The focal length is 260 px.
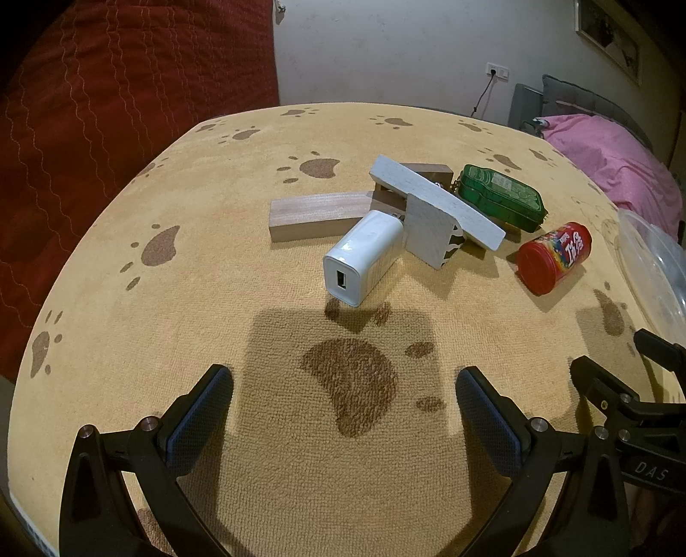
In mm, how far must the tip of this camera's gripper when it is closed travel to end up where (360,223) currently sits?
69

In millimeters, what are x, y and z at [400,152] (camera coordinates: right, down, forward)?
(62, -152, 256)

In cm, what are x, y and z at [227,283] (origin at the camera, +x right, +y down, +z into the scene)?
(-6.8, -0.4, 14.4)

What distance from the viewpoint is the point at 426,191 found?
0.466 feet

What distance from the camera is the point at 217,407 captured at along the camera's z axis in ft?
0.293

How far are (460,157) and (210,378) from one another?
1.032 feet

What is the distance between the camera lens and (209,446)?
0.291ft

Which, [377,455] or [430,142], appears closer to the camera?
[377,455]

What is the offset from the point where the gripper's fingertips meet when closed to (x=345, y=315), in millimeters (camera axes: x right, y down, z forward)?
(1, -23, 1)

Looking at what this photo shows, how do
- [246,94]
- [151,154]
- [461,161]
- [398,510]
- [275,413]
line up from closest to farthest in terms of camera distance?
[398,510] < [275,413] < [461,161] < [151,154] < [246,94]

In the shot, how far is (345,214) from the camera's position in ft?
0.525

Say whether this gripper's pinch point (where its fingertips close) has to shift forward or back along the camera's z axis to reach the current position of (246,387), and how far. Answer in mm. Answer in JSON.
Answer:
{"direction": "back", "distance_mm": 23}

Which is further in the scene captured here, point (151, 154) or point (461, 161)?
point (151, 154)

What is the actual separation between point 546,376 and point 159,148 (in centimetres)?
55.5

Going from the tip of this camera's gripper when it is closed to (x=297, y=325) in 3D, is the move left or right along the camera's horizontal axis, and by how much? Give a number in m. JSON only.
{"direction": "left", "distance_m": 0.022}

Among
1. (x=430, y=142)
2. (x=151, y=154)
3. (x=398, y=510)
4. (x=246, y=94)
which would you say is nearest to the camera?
(x=398, y=510)

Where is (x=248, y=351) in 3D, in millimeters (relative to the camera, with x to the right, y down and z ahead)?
(-45, 29, 119)

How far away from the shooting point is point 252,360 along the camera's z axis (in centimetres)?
11.6

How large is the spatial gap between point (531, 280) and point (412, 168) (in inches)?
4.58

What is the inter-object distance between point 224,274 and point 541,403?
0.192 m

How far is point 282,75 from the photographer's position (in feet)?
3.848

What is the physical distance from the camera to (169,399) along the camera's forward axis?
10.0 cm

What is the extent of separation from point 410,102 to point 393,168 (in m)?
1.665

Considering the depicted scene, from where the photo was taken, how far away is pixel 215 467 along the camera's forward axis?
0.083 metres

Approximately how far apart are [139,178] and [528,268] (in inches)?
17.26

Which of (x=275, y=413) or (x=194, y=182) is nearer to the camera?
(x=275, y=413)

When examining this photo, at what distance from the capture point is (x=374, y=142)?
0.272 meters
